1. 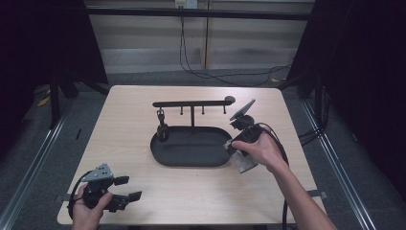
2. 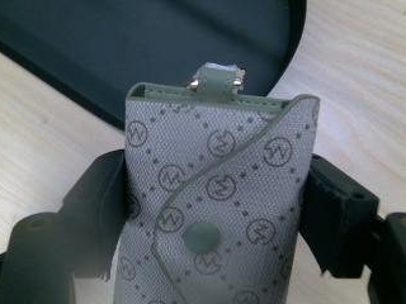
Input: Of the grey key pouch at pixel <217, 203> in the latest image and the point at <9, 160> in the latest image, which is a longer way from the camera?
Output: the point at <9, 160> in the latest image
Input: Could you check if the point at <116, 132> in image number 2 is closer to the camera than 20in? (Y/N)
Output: Y.
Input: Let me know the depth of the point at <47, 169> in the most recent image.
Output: Approximately 7.9in.
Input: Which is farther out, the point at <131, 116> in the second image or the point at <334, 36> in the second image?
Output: Probably the point at <334, 36> in the second image.
